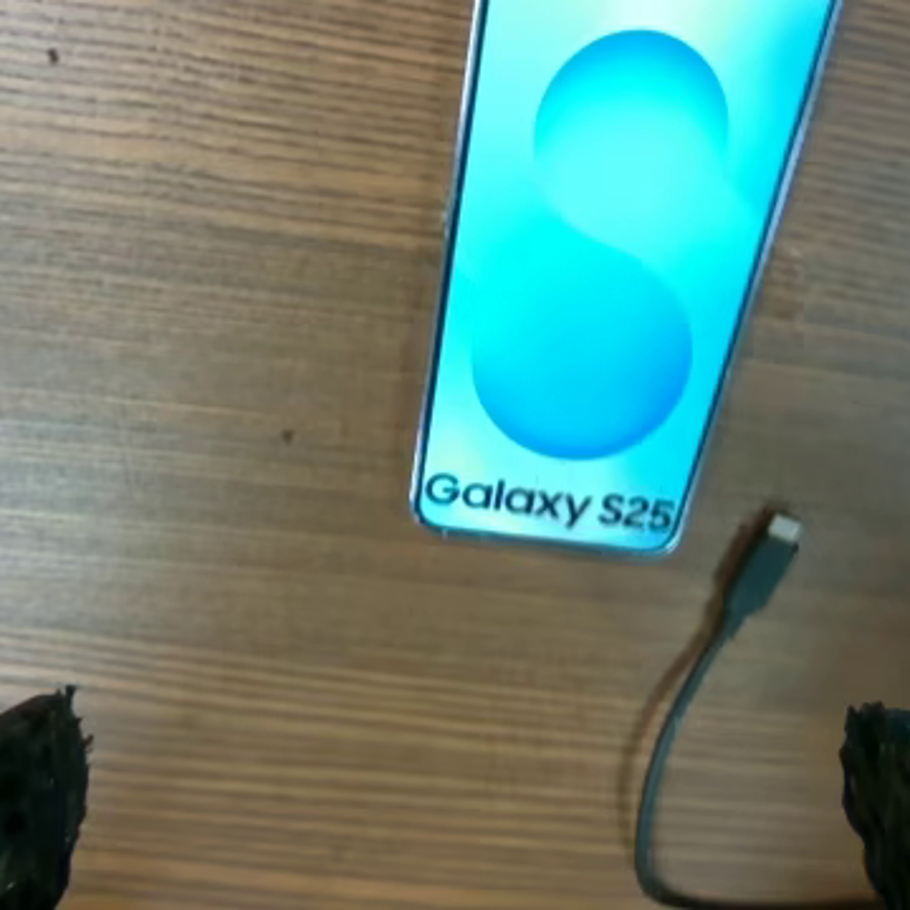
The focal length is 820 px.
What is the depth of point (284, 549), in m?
0.221
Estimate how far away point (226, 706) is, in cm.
24.5
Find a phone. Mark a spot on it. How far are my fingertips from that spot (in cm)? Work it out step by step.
Where the fingertips would meet: at (473, 747), depth ≈ 9.5 cm
Phone: at (635, 97), depth ≈ 16.7 cm
Ahead = object depth - fingertip depth = 16.7 - 9.5 = 7.2 cm
Right of the fingertips ≈ 3.2 cm
Down from the fingertips ≈ -10.7 cm
Straight-line distance = √(ahead² + right² + down²) = √(7.2² + 3.2² + (-10.7)²) = 13.3 cm
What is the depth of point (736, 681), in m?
0.249
